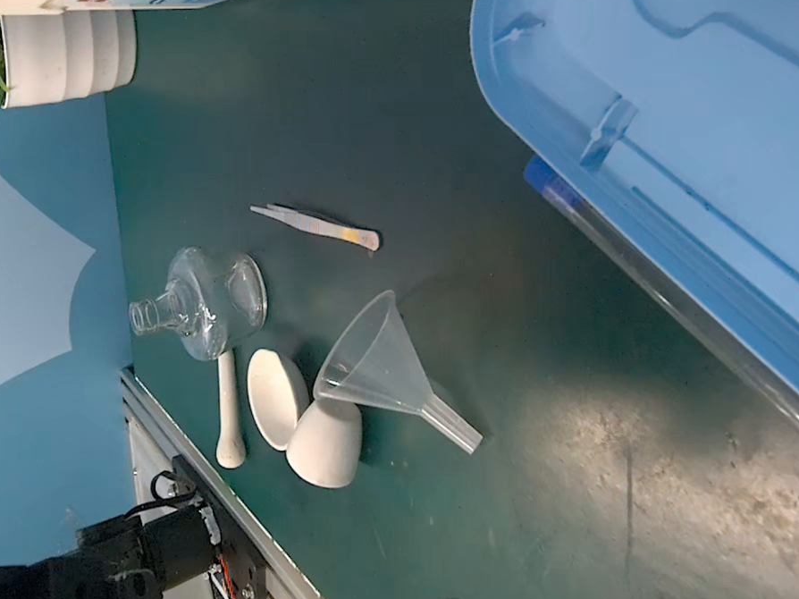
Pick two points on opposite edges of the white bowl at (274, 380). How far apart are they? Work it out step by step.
Physical span ≈ 6.6 cm
Opposite edges: (270, 350), (286, 449)
Span in the image = √((286 - 270)² + (449 - 350)²) = 100 px
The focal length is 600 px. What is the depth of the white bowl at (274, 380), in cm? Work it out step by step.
Depth = focal length × physical span / span in the image = 600 × 6.6 / 100 = 39.6 cm
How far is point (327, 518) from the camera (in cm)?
42.1
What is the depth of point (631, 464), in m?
0.223
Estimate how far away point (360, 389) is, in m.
0.294
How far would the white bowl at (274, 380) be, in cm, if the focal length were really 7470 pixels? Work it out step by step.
Depth = focal length × physical span / span in the image = 7470 × 6.6 / 100 = 493.0 cm
